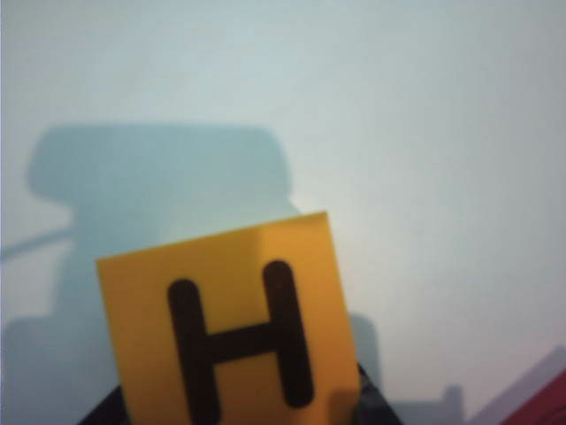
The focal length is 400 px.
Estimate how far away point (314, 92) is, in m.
0.14
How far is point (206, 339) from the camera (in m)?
0.08
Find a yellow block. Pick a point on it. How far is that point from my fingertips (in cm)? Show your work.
Where the fingertips would meet: pixel (251, 374), depth ~ 9.5 cm
Yellow block: pixel (287, 254), depth ~ 8.5 cm
Forward = object depth - fingertip depth = 8.5 - 9.5 = -1.0 cm
Right of the fingertips ~ 0.9 cm
Down from the fingertips ~ -2.9 cm
Distance = sqrt(forward**2 + right**2 + down**2) = sqrt((-1.0)**2 + 0.9**2 + (-2.9)**2) = 3.2 cm
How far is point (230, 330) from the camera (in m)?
0.08
